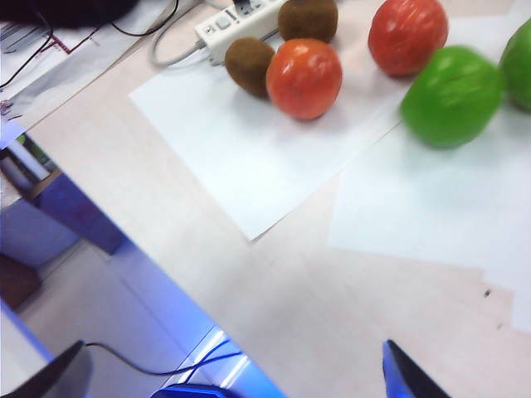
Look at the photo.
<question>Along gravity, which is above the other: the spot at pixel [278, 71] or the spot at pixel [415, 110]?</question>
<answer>The spot at pixel [278, 71]</answer>
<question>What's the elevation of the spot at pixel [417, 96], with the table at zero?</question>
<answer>About 2.0 inches</answer>
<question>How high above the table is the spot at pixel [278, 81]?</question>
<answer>About 2.4 inches</answer>
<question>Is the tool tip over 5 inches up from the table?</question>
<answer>Yes</answer>
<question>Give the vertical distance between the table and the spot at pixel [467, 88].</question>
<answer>About 2.6 inches</answer>
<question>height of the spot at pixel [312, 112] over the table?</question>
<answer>About 1.0 inches</answer>
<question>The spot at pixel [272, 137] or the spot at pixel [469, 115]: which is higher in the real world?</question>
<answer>The spot at pixel [469, 115]</answer>
